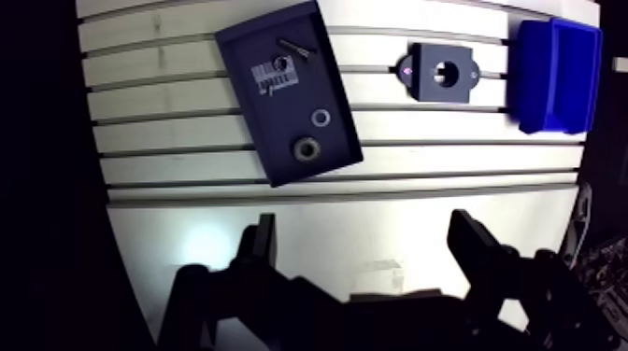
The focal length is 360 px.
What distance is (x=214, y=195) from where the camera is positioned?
19.81 inches

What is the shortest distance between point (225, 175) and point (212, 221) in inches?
2.79

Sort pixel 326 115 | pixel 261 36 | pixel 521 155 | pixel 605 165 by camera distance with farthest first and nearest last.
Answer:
pixel 605 165 > pixel 521 155 > pixel 326 115 > pixel 261 36

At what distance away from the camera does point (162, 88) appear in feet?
1.431

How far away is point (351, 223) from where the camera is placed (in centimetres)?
51.6

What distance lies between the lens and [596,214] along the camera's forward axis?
64.74 inches

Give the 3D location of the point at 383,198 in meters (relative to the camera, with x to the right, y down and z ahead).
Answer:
(0.119, 0.028, 0.505)

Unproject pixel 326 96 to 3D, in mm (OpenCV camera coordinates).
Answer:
(33, -104, 444)

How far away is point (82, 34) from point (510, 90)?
2.004ft

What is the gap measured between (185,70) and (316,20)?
176mm

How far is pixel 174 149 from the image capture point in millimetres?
478

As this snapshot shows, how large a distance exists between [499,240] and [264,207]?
39.9 cm

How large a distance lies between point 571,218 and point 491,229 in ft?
0.656

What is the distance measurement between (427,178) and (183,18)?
0.401 meters

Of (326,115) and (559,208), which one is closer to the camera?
(326,115)

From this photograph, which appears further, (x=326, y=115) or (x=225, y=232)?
(x=225, y=232)

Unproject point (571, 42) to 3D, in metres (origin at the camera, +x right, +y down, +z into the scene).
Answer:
(0.405, -0.204, 0.394)

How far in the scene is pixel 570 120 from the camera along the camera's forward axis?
1.396ft

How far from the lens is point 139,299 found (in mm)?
564

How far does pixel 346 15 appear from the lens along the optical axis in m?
0.407

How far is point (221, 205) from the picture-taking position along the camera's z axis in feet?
1.623

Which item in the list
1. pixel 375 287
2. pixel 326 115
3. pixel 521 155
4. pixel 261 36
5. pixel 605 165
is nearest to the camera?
pixel 261 36
